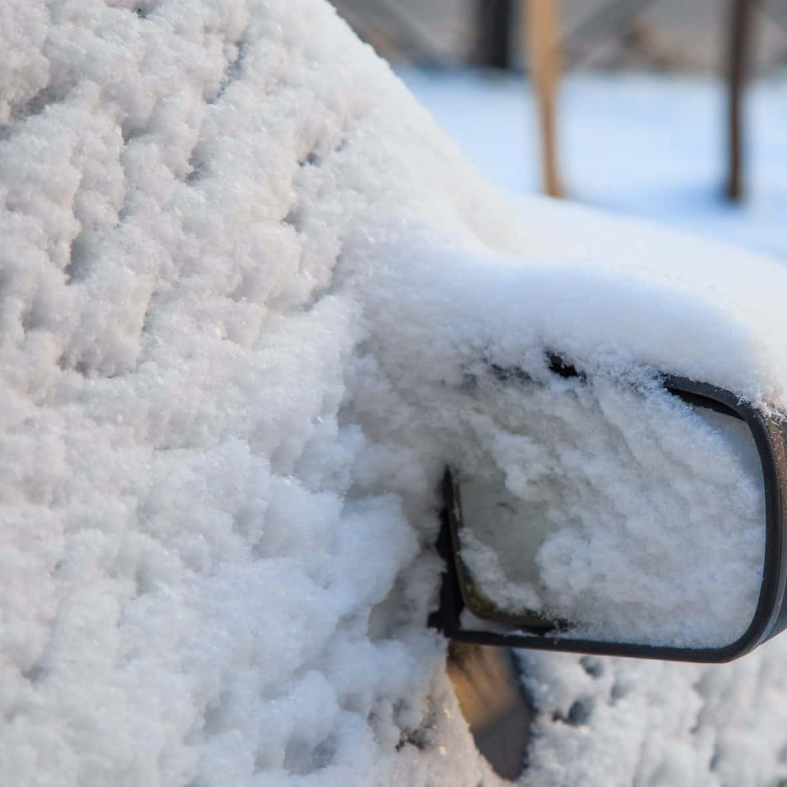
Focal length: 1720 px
(1) width of the mirror glass near x=608, y=514?
1: 37.3 centimeters
2: 17.2 centimeters
3: 7.9 centimeters
4: 3.7 centimeters
Solution: 2
(2) Depth estimate for the mirror glass near x=608, y=514, please.
1: 51.9 centimeters
2: 167.9 centimeters
3: 93.4 centimeters
4: 301.9 centimeters
Solution: 3
(3) Find the real distance, not the image one, between the black mirror housing near x=778, y=557 and the mirror glass near x=608, y=514.
1: 37.6 centimeters
2: 10.4 centimeters
3: 19.7 centimeters
Solution: 2
